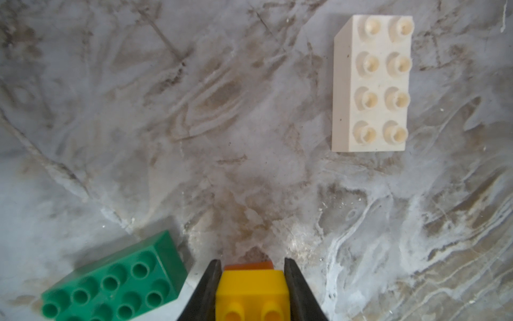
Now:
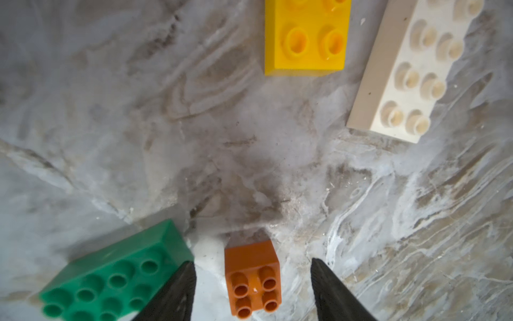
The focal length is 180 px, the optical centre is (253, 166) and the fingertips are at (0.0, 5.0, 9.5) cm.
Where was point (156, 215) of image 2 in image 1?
[154, 226]
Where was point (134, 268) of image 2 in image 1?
[126, 272]
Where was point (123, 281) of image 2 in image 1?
[115, 283]
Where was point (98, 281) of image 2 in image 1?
[94, 284]
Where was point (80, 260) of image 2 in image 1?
[83, 267]
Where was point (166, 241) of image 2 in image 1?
[159, 248]
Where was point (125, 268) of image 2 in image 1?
[119, 273]
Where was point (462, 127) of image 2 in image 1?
[460, 149]
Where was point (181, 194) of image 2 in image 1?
[178, 207]
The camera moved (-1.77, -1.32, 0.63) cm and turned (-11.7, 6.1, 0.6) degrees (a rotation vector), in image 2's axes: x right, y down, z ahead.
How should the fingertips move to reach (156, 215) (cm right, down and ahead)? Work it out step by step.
In image 1: (154, 226)
Lens distortion: small
Without the rotation = (154, 226) rotated by (11.7, -6.1, -0.6) degrees = (133, 191)
Shift in y = 191 - 215 = -24 px
Pixels from centre = 191 - 166 = 25 px
Depth = (focal length * move down - pixels from centre * move ahead) / shift = (180 * (-1.32) - 25 * 0.63) / (-24) = (-237.6 - 15.75) / (-24) = -253.35 / (-24) = 10.6 cm
Right of the camera ≈ -5.7 cm
Down from the camera ≈ 2.7 cm
From the fingertips = (right, down, depth) - fingertips = (-5.7, 2.7, 10.6) - (0.0, 5.0, 9.5) = (-5.7, -2.3, 1.1) cm
Between the fingers? no
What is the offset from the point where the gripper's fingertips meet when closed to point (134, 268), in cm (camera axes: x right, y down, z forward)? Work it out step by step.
In image 1: (126, 272)
Lens distortion: small
Without the rotation = (126, 272) rotated by (11.7, -6.1, -0.6) degrees = (110, 235)
Shift in y = 235 - 268 = -33 px
Pixels from centre = 235 - 166 = 69 px
Depth = (focal length * move down - pixels from centre * move ahead) / shift = (180 * (-1.32) - 69 * 0.63) / (-33) = (-237.6 - 43.47) / (-33) = -281.07 / (-33) = 8.5 cm
Right of the camera ≈ -5.6 cm
Down from the camera ≈ 4.5 cm
From the fingertips = (right, down, depth) - fingertips = (-5.6, 4.5, 8.5) - (0.0, 5.0, 9.5) = (-5.6, -0.5, -1.0) cm
Between the fingers? no
